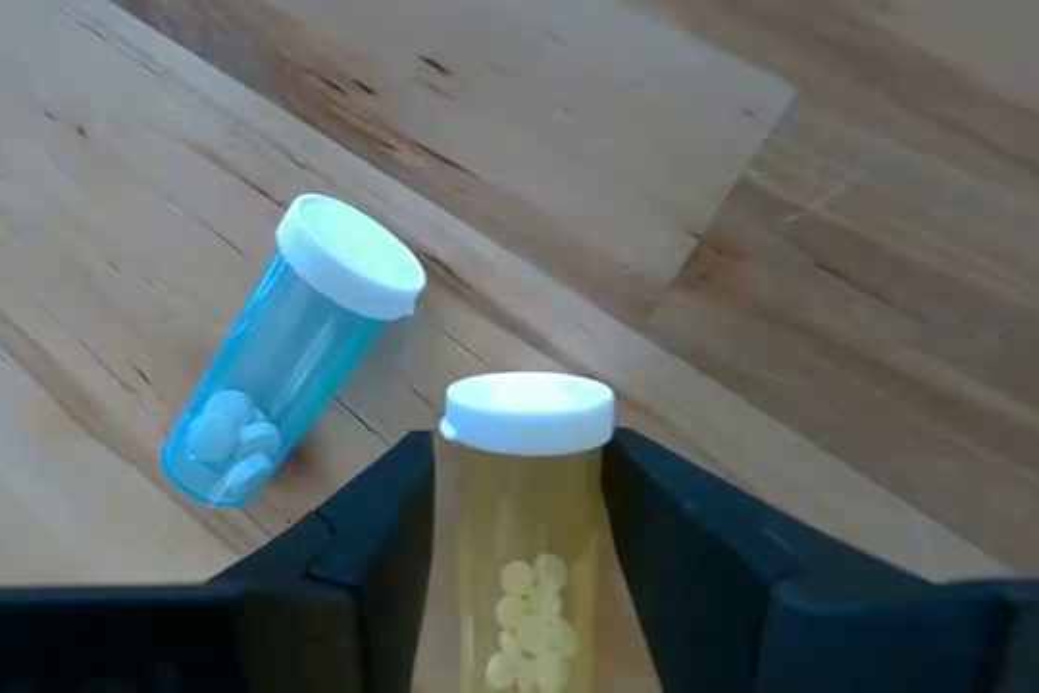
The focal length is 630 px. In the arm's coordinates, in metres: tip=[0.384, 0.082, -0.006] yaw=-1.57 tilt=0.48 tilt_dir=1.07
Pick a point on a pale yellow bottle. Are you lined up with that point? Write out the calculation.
Pale yellow bottle: pixel (526, 430)
Spot straight below the gripper: (532, 451)
Offset right in the picture ≈ 0.004 m
Offset up in the picture ≈ 0.008 m
Picture right, in the arm's axes = (cos(yaw), sin(yaw)) = (cos(-1.57), sin(-1.57)) = (0.001, -1.000)
Picture up, in the arm's axes = (-sin(yaw), cos(yaw)) = (1.000, 0.001)
Move = offset right × picture right + offset up × picture up = 0.004 × (0.001, -1.000) + 0.008 × (1.000, 0.001) = (0.008, -0.004) m
New position = tip + move = (0.384, 0.082) + (0.008, -0.004) = (0.392, 0.078) m
Length of the move = √(0.008² + (-0.004)²) = 0.009 m
Lined up (within 0.02 m)? 0.009 < 0.02, so yes
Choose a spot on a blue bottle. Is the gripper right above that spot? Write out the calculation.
Blue bottle: pixel (341, 282)
Spot straight below the gripper: (532, 451)
Offset right in the picture ≈ -0.028 m
Offset up in the picture ≈ 0.030 m
Picture right, in the arm's axes = (cos(yaw), sin(yaw)) = (cos(-1.57), sin(-1.57)) = (0.001, -1.000)
Picture up, in the arm's axes = (-sin(yaw), cos(yaw)) = (1.000, 0.001)
Move = offset right × picture right + offset up × picture up = -0.028 × (0.001, -1.000) + 0.030 × (1.000, 0.001) = (0.030, 0.028) m
New position = tip + move = (0.384, 0.082) + (0.030, 0.028) = (0.414, 0.110) m
Length of the move = √(0.030² + 0.028²) = 0.041 m
Lined up (within 0.02 m)? 0.041 ≥ 0.02, so no
